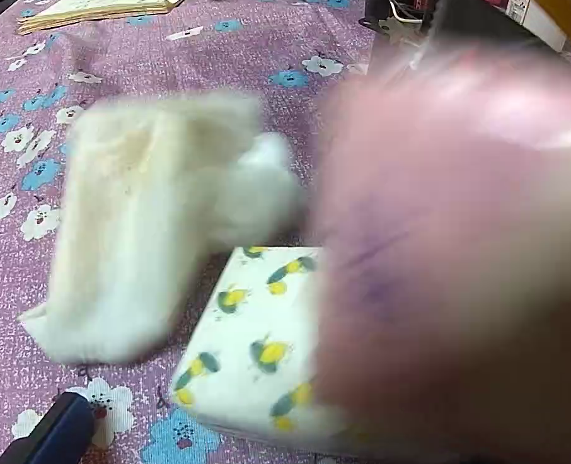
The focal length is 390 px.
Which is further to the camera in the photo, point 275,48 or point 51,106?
point 275,48

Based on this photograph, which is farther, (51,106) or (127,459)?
(51,106)

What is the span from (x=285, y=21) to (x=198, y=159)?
0.723ft

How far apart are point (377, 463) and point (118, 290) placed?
9.3cm

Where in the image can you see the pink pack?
(529, 261)

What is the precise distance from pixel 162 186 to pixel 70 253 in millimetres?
37

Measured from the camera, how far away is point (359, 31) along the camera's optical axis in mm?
274

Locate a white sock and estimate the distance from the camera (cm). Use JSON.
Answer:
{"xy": [144, 217], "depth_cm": 11.4}

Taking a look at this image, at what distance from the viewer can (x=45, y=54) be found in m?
0.26

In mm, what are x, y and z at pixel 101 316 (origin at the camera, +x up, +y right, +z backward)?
(-24, -54, -104)

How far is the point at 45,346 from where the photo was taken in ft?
0.34

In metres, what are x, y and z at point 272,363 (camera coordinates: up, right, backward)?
(-0.029, -0.003, -0.082)

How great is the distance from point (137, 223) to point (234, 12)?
0.889ft

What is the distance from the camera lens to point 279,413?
7.8 cm

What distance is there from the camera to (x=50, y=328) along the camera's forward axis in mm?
103

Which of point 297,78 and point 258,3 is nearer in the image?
point 297,78

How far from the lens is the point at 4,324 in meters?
0.12

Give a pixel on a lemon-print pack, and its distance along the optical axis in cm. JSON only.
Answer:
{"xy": [251, 343], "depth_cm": 8.6}

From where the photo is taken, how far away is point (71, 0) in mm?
368

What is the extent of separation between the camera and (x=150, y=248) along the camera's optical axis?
11.0cm
